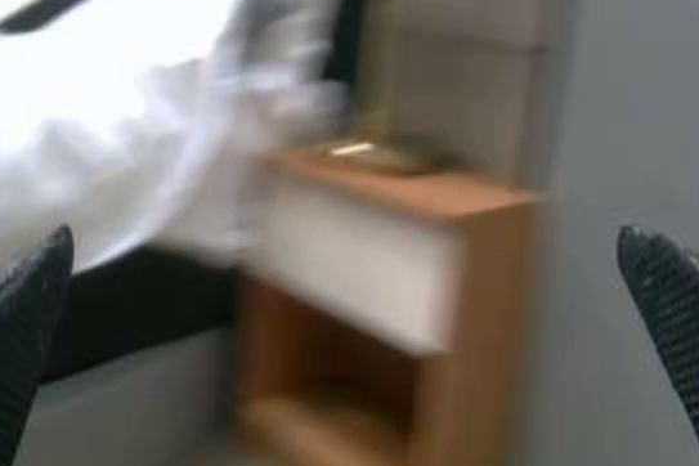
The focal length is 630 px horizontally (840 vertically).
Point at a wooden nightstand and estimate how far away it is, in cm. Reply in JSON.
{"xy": [431, 334], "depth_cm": 91.4}
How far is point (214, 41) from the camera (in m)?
0.963
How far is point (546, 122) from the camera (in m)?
1.091
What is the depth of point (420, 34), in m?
1.202
